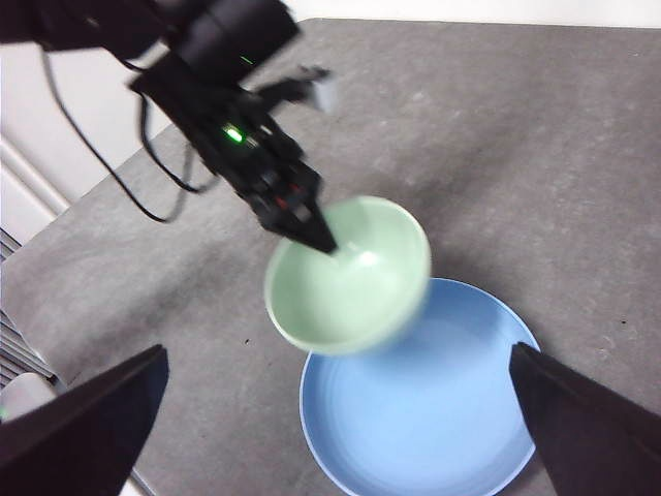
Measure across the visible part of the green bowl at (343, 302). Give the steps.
True span ≈ 13.7 cm
Edge pixels: (279, 331), (421, 227)
Apparent span = √((421 − 279)² + (331 − 227)²) = 176 px
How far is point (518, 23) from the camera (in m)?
0.72
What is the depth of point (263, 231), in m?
0.59
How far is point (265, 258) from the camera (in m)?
0.55
